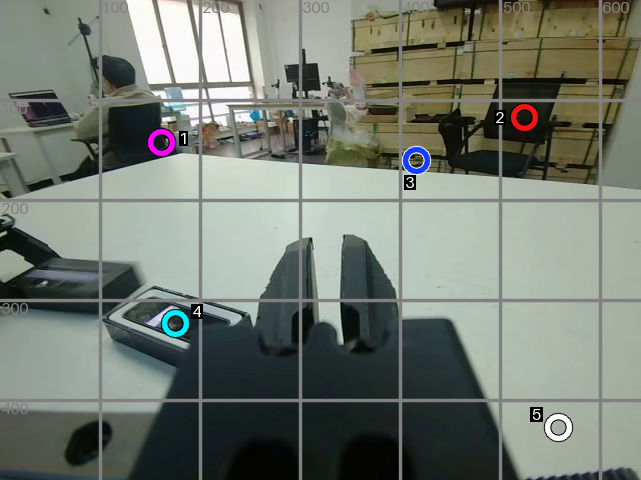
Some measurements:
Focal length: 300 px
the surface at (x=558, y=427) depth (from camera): 0.16 m.
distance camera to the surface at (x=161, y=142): 2.04 m.
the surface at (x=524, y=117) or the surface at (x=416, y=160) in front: The surface at (x=524, y=117).
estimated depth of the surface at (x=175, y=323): 0.22 m.
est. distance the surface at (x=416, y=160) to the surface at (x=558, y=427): 2.52 m.
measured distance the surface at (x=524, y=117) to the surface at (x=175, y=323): 2.35 m.
